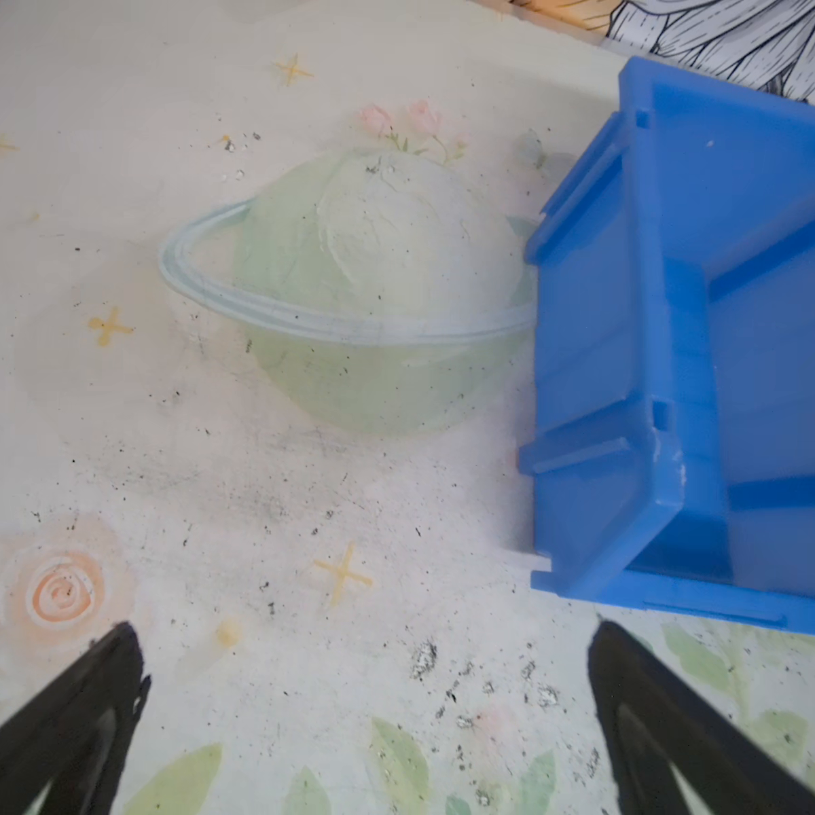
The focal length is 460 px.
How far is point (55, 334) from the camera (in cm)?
25.7
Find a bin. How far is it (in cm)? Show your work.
Position in the image: (614, 354)
Edge pixels: (761, 627), (782, 99)
Size in pixels = sqrt((782 - 761)**2 + (627 - 99)**2) = 528 px
Physical size ~ 24.1 cm
Distance from the camera = focal length * physical size / size in pixels = 460 * 24.1 / 528 = 21.0 cm
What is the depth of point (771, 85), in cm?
42.3
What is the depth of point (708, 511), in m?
0.282
